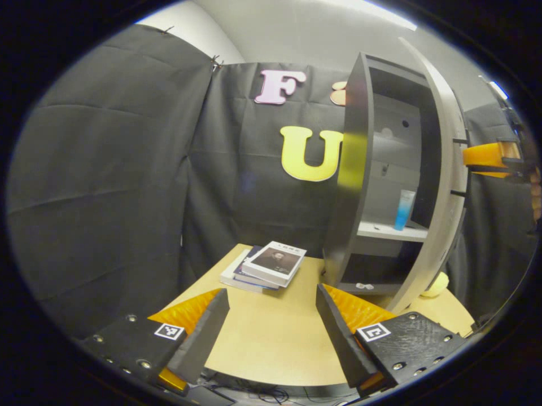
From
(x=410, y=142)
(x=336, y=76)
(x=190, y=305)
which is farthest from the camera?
(x=336, y=76)

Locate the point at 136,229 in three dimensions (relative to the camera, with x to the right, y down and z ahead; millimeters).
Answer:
(-659, 142, 695)

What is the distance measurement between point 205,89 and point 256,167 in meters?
0.687

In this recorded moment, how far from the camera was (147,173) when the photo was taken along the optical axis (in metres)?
0.711

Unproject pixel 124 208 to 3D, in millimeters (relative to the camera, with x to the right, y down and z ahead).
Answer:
(-668, 25, 623)

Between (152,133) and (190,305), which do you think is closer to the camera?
(190,305)

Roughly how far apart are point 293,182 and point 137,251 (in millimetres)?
886

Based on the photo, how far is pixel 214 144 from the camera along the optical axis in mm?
863

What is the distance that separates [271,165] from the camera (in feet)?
2.763

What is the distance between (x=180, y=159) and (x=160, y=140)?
0.183 metres

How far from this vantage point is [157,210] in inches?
31.69

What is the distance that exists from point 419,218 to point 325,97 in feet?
2.527

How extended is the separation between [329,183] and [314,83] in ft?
2.054

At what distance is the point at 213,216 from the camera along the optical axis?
35.92 inches

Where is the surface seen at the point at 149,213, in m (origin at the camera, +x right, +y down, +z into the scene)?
(-0.614, 0.057, 0.762)

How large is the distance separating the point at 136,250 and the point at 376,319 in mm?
991

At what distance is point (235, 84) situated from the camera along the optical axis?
0.828 meters

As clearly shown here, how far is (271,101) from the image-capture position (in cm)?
80.8

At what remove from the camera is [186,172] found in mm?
893

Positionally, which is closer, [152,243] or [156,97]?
[156,97]

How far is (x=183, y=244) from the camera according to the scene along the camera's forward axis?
3.116 feet

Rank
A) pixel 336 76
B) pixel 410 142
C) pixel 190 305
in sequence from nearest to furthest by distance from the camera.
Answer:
pixel 190 305, pixel 410 142, pixel 336 76

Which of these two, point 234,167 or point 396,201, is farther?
point 234,167
